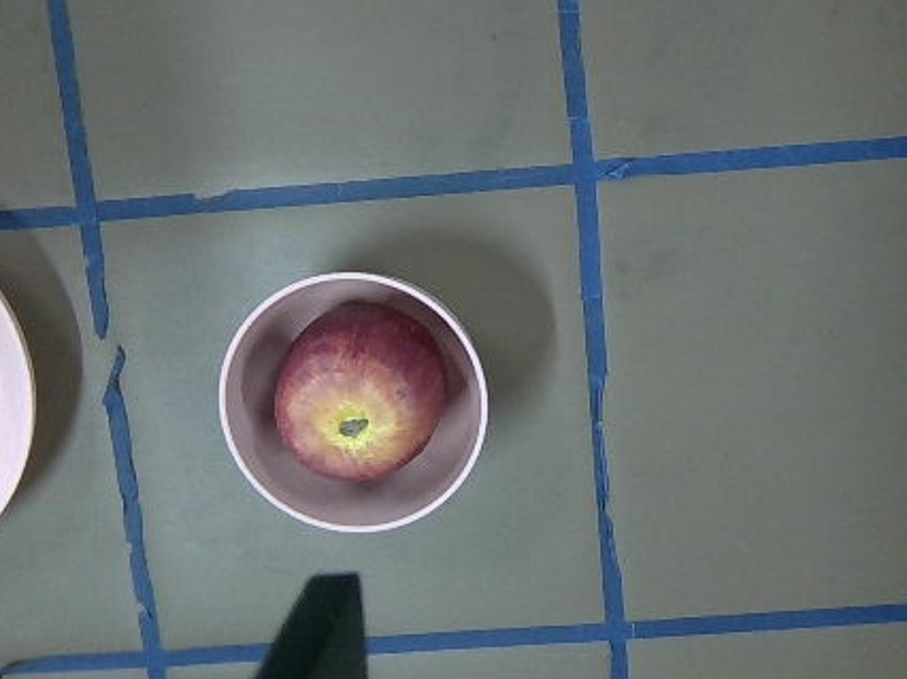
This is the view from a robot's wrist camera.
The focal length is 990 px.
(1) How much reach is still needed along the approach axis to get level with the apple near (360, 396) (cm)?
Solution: Approximately 26.4 cm.
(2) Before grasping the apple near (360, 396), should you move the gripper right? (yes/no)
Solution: No.
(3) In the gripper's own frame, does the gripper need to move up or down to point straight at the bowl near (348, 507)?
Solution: Move the gripper down.
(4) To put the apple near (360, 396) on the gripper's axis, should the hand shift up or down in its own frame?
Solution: Move down.
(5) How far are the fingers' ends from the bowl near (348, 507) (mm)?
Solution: The gap is 331 mm.
